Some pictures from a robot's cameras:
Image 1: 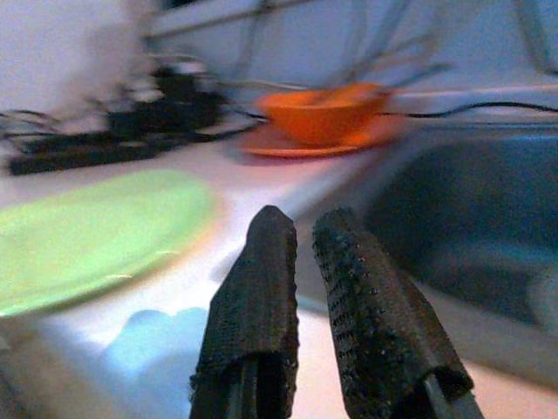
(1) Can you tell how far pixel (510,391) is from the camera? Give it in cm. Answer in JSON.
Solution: {"result_cm": 11.6}
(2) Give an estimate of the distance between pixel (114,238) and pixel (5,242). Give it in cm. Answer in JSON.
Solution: {"result_cm": 10.6}
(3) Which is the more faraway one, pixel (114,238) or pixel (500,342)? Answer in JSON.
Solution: {"result": "pixel (114,238)"}
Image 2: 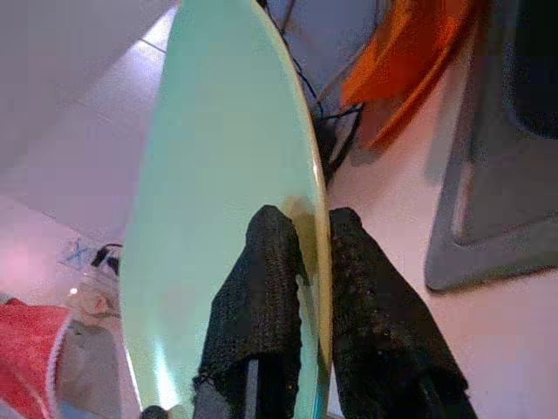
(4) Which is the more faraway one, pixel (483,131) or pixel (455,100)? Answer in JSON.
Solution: {"result": "pixel (455,100)"}
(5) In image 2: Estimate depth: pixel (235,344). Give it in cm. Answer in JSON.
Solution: {"result_cm": 5.9}
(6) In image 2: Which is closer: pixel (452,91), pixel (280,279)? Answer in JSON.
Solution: {"result": "pixel (280,279)"}
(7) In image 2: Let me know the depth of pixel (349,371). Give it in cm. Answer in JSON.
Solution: {"result_cm": 6.3}
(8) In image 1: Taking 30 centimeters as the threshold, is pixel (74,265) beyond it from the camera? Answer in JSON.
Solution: {"result": false}
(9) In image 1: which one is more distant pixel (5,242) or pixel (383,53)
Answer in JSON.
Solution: {"result": "pixel (383,53)"}
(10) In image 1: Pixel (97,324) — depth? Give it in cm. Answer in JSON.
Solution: {"result_cm": 18.2}
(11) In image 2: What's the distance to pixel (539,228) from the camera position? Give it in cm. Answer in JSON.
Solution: {"result_cm": 12.5}
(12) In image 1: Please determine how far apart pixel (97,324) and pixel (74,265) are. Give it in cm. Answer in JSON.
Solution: {"result_cm": 7.0}
